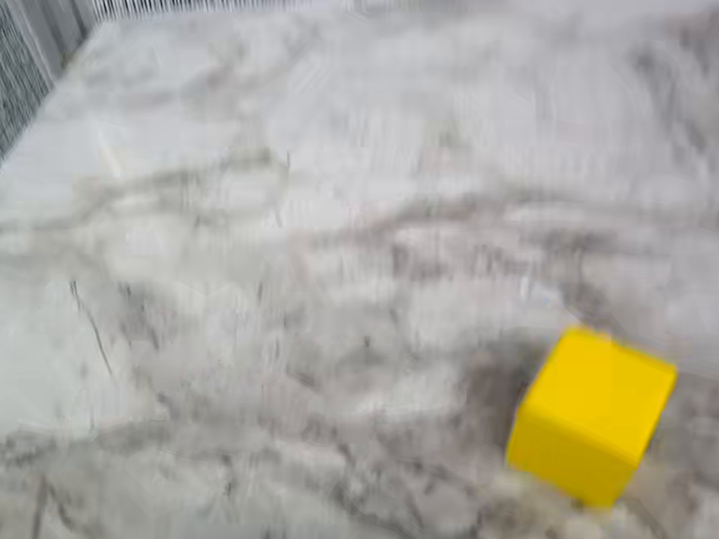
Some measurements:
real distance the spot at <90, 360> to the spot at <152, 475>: 5.8cm
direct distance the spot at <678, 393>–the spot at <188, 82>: 27.7cm
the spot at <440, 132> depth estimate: 28.2cm
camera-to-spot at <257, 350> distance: 20.4cm
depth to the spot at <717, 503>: 16.7cm
